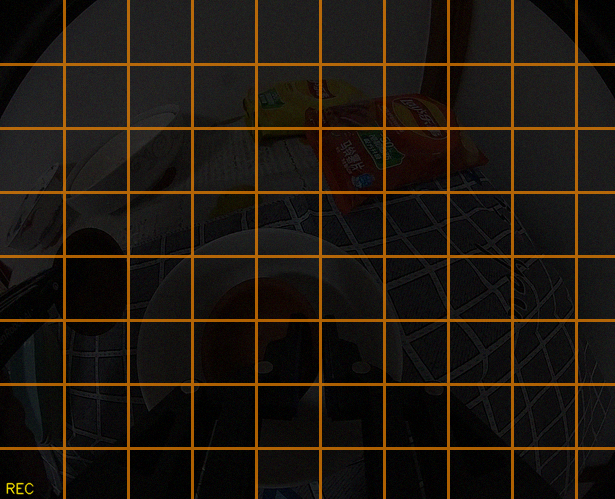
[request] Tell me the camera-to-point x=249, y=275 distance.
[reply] About 130 mm
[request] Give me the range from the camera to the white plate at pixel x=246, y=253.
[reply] About 125 mm
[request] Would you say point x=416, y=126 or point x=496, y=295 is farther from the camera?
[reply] Point x=416, y=126
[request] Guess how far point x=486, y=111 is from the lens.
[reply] About 269 mm
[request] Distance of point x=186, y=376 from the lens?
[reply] About 103 mm
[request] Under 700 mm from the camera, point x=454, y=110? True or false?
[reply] True
